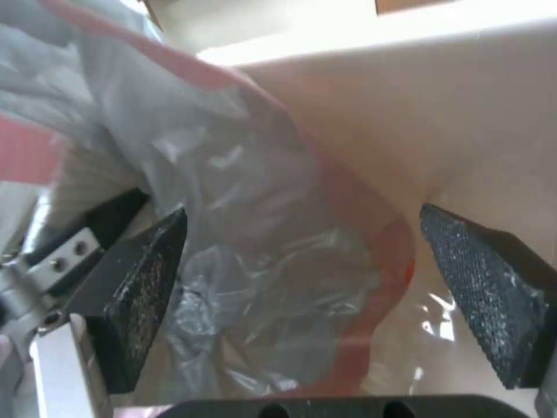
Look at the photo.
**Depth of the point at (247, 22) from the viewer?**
Judging by eye, the point at (247, 22) is 389 millimetres from the camera.

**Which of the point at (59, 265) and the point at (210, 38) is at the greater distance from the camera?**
When the point at (59, 265) and the point at (210, 38) are compared by camera distance, the farther is the point at (210, 38).

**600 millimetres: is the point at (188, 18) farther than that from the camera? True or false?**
false

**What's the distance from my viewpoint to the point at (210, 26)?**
Measured from the camera, the point at (210, 26) is 427 millimetres away.

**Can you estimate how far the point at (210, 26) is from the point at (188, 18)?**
In the real scene, the point at (188, 18) and the point at (210, 26) are separated by 43 millimetres, point to point.

